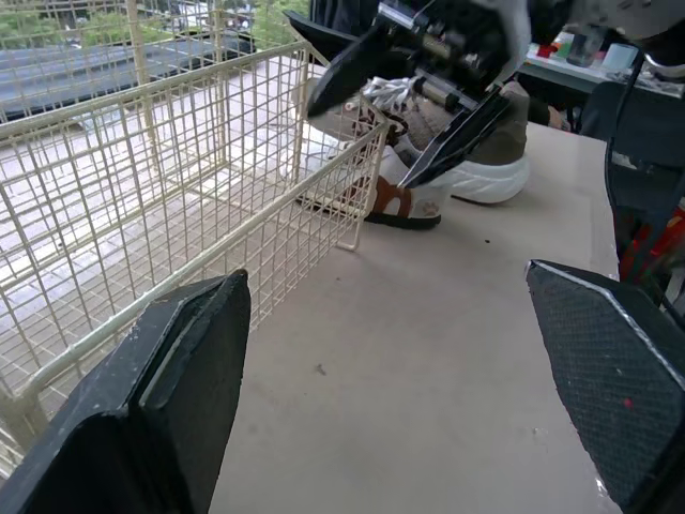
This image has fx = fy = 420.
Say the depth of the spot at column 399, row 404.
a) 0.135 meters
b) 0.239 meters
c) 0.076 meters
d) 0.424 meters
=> b
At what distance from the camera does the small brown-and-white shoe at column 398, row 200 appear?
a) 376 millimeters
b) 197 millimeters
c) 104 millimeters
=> a
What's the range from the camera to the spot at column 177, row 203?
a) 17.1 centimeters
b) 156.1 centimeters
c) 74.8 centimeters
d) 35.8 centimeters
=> d
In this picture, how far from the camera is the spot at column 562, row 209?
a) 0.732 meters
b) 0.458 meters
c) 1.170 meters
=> b
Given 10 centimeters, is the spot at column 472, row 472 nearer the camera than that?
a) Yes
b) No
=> b
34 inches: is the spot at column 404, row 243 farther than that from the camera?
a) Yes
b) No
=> b
